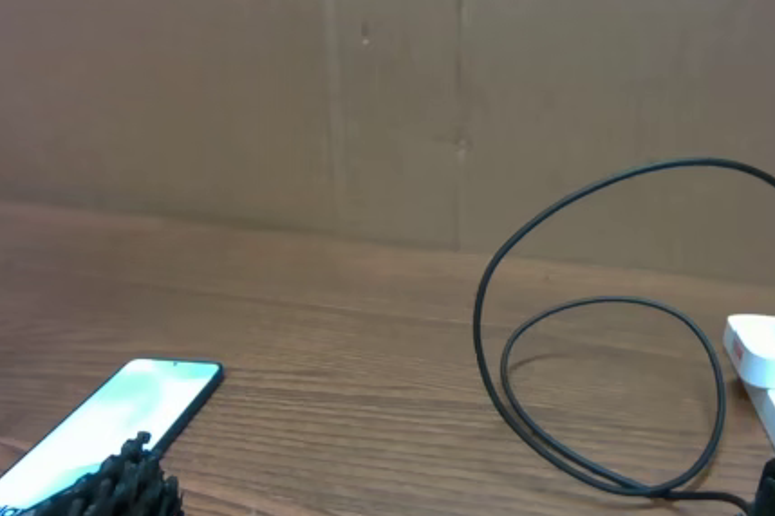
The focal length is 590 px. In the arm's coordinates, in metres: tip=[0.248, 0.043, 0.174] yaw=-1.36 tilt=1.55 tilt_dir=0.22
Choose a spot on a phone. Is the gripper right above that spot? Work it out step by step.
Phone: pixel (149, 399)
Going straight down, the gripper lands: below the image
Offset right in the image ≈ -0.217 m
Offset up in the image ≈ 0.244 m
Image right, in the arm's axes = (cos(yaw), sin(yaw)) = (cos(-1.36), sin(-1.36)) = (0.209, -0.978)
Image up, in the arm's axes = (-sin(yaw), cos(yaw)) = (0.978, 0.209)
Move = offset right × image right + offset up × image up = -0.217 × (0.209, -0.978) + 0.244 × (0.978, 0.209) = (0.193, 0.263) m
Goal = tip + move = (0.248, 0.043) + (0.193, 0.263) = (0.441, 0.306) m
Distance to move = √(0.193² + 0.263²) = 0.326 m
Lined up (within 0.02 m)? 0.326 ≥ 0.02, so no
